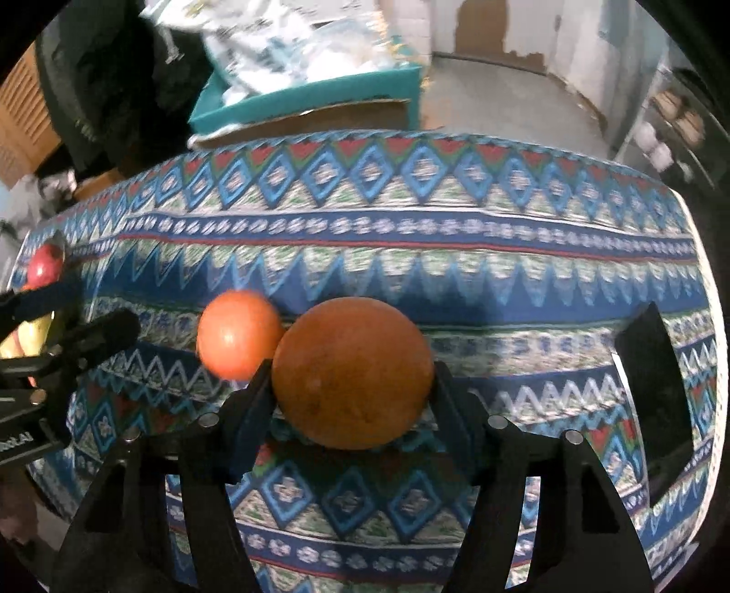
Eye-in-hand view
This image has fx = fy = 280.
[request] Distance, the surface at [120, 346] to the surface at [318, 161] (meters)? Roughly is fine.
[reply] ~0.17 m
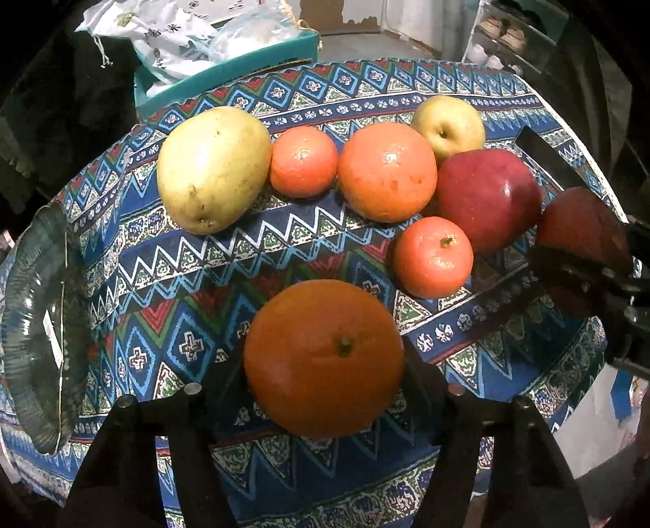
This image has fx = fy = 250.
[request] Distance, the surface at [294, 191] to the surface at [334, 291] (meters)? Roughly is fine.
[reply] ~0.08 m
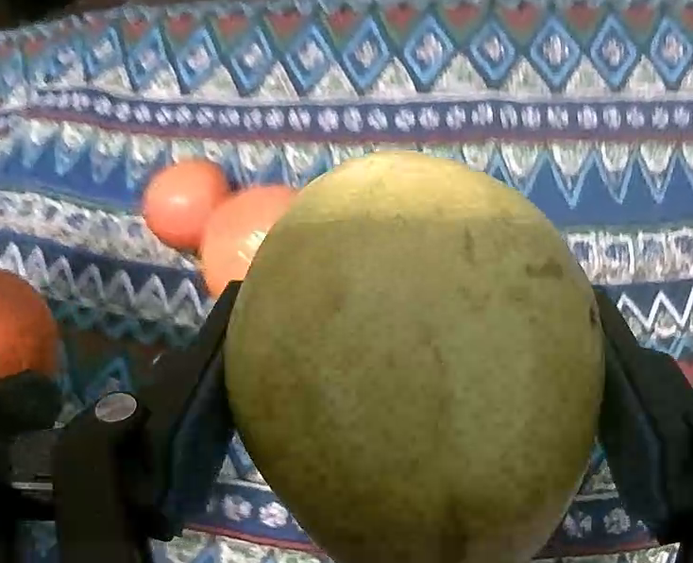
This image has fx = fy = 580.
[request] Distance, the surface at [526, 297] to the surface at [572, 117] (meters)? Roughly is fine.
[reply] ~0.24 m
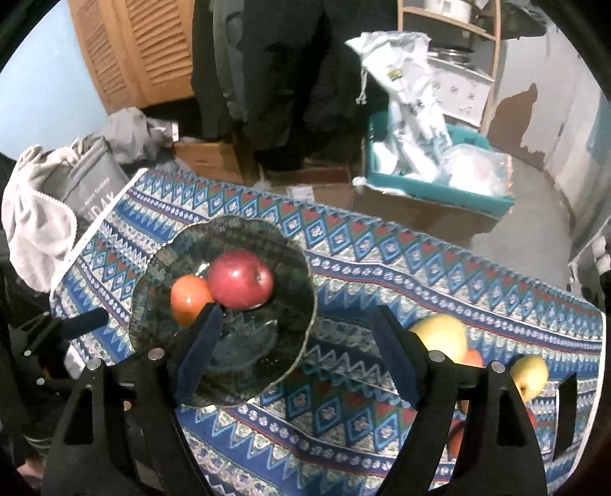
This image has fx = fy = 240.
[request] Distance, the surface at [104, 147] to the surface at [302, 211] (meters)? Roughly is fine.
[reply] ~0.57 m
